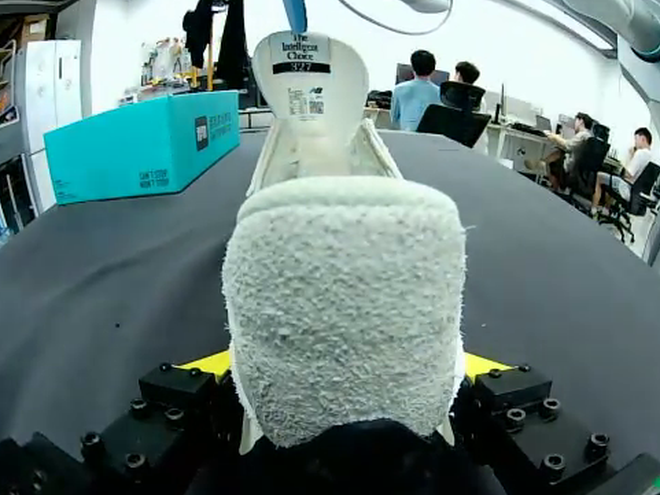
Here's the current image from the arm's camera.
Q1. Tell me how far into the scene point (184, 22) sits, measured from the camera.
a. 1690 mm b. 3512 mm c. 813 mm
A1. a

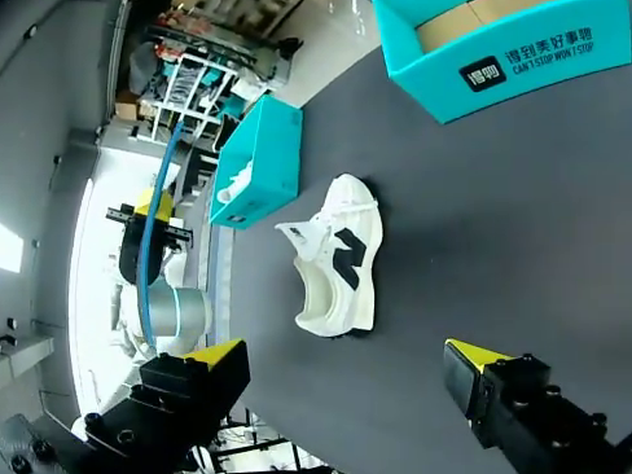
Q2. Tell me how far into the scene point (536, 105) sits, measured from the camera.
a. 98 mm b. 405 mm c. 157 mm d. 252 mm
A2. d

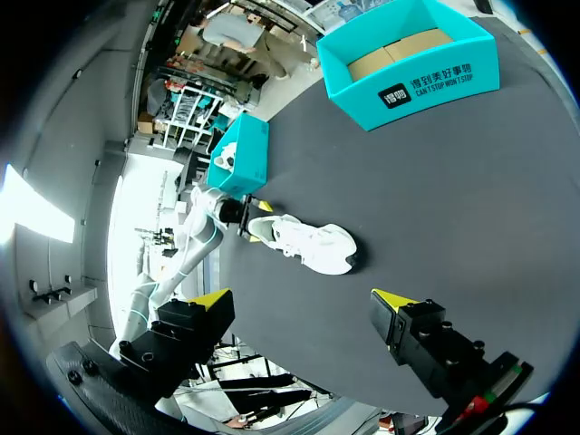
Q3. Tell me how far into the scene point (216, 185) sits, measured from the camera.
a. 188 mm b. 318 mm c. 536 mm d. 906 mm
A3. d

